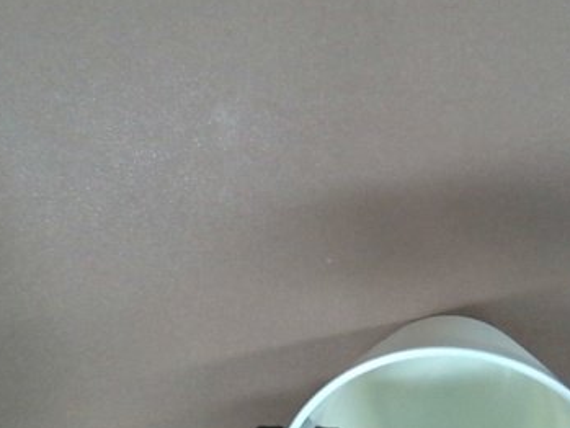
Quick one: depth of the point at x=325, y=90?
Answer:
0.207 m.
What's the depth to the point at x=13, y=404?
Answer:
0.224 m.
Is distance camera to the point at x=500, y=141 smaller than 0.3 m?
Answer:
Yes.
